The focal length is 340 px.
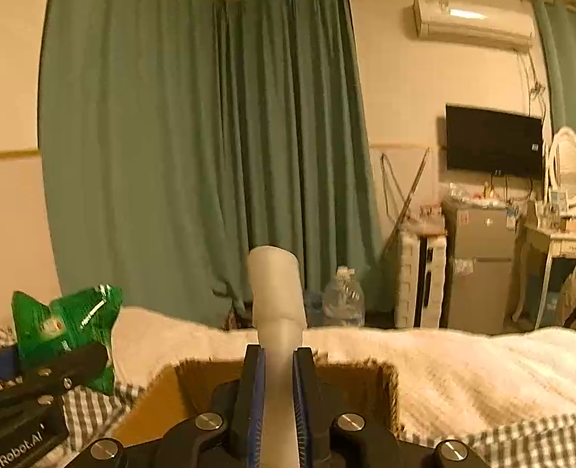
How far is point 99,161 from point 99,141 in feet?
0.262

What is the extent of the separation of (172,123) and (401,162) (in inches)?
55.84

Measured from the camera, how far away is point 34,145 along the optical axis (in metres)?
0.783

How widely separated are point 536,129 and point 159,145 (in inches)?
90.74

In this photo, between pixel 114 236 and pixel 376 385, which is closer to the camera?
pixel 376 385

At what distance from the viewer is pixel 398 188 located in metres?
2.135

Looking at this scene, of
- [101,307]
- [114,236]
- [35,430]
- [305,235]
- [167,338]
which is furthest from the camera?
[305,235]

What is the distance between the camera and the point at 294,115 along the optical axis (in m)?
2.253

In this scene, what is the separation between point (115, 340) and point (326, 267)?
6.121ft

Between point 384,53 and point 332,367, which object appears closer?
point 332,367

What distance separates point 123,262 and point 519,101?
8.293 feet

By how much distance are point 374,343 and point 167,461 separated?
53.9cm

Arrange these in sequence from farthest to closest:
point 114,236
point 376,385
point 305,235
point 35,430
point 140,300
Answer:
point 305,235 > point 140,300 > point 114,236 > point 376,385 > point 35,430

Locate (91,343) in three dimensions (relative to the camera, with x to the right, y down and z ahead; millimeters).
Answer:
(-104, 56, 150)

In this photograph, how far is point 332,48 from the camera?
2070mm

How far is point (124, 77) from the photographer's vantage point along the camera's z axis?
1203mm

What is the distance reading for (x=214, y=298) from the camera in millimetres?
1978

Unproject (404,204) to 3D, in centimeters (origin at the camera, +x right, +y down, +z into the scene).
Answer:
(76.4, -20.6, 214.2)

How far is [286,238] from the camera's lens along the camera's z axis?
2.396 metres

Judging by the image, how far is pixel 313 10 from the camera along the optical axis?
2055 mm

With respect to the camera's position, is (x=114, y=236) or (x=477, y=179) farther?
(x=477, y=179)

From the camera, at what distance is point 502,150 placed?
6.068 feet

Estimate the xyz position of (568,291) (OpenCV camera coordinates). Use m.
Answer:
(1.401, 0.238, 1.233)
